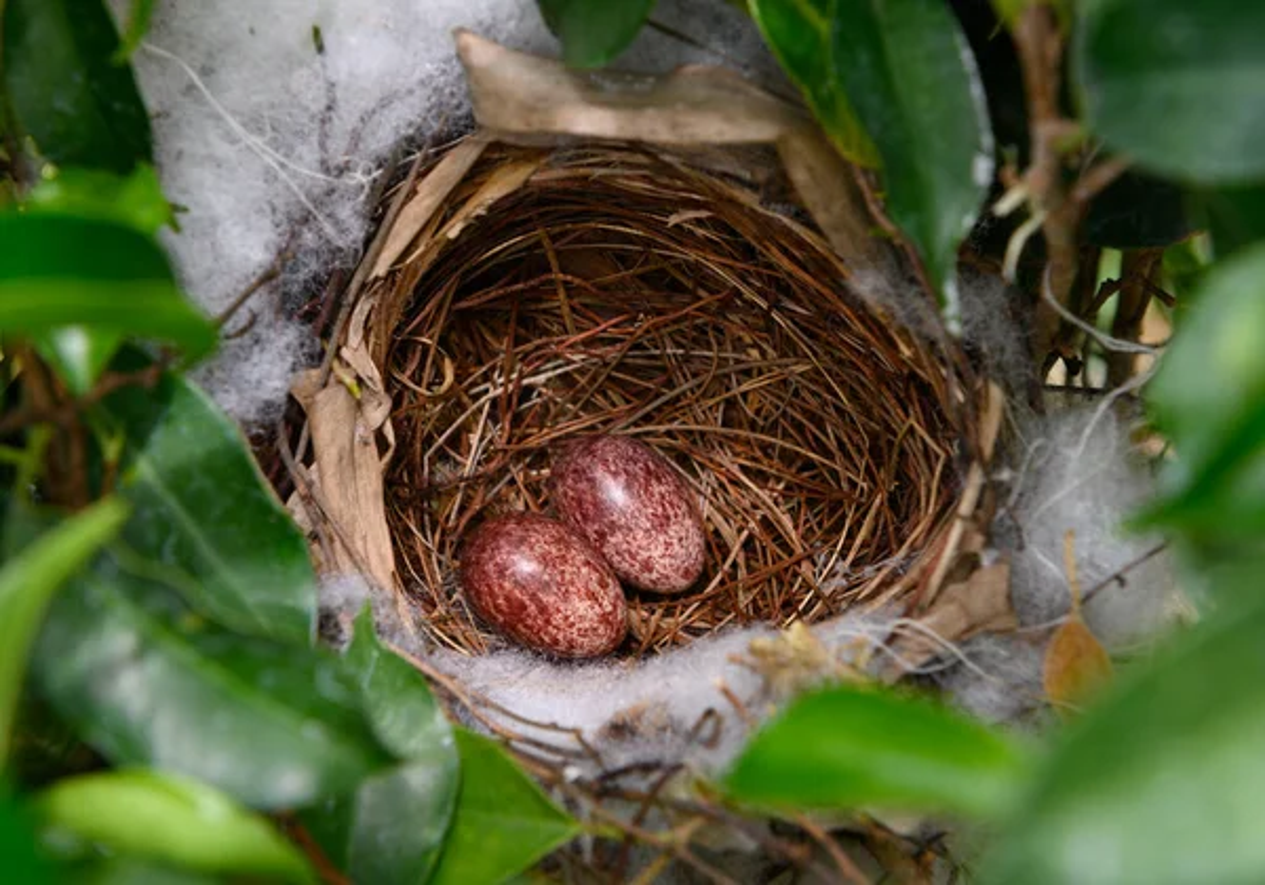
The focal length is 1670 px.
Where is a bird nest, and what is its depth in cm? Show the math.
Pixel: (652, 367)
Edges: (374, 279), (962, 487)
Apparent size = sqrt((962 - 374)^2 + (487 - 279)^2) = 624 px
True size ≈ 8.2 cm
Distance = focal length * true size / apparent size = 1670 * 8.2 / 624 = 21.9 cm
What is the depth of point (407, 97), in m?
0.187
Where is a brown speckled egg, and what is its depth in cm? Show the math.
Pixel: (542, 586)
Edges: (471, 538), (623, 639)
Apparent size = sqrt((623 - 471)^2 + (639 - 538)^2) = 182 px
True size ≈ 2.4 cm
Distance = focal length * true size / apparent size = 1670 * 2.4 / 182 = 22.0 cm
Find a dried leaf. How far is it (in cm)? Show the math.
Pixel: (669, 121)
Edges: (458, 53), (854, 184)
Apparent size = sqrt((854 - 458)^2 + (184 - 53)^2) = 417 px
True size ≈ 4.4 cm
Distance = focal length * true size / apparent size = 1670 * 4.4 / 417 = 17.6 cm
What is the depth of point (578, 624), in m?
0.216
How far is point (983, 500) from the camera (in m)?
0.175
